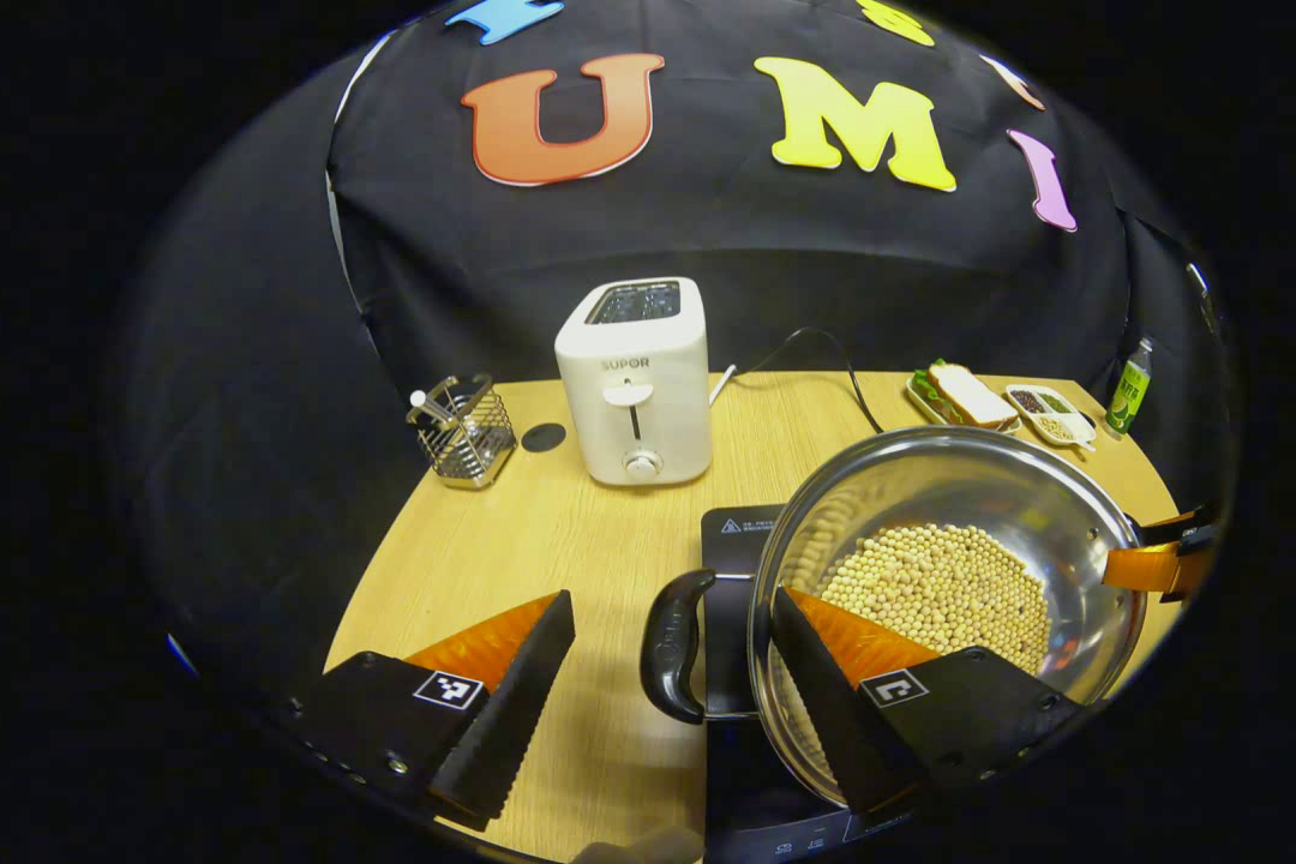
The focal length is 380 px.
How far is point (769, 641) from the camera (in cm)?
12.5
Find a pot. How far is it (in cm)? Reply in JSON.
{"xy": [952, 475], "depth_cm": 19.3}
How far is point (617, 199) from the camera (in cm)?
40.5
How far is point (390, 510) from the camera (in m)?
0.513
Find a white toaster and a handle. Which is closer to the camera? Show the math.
White toaster: pixel (631, 355), depth ≈ 24.4 cm
Handle: pixel (669, 679), depth ≈ 10.8 cm
Depths: 10.8 < 24.4
Answer: handle
